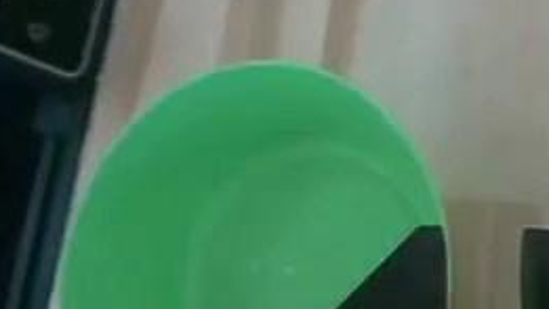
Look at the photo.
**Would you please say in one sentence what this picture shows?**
The picture shows an empty green bowl on a light wood-grained surface, with dark gripper parts at the lower right.

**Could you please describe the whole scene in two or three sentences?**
A plain green bowl, seen from above, sits on a pale surface with a wood-like grain. A black object with a shiny edge is partly visible along the left side. Dark gripper fingers reach into view at the lower right, and the image is somewhat blurry.

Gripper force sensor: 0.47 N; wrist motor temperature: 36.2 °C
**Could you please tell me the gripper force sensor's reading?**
The gripper force sensor reads 0.47 N.

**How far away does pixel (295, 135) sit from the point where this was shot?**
229 mm.

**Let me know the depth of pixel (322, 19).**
249 mm.

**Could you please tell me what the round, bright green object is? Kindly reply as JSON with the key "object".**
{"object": "bowl"}

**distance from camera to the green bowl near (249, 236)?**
242 mm.

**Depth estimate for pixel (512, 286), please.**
196 mm.

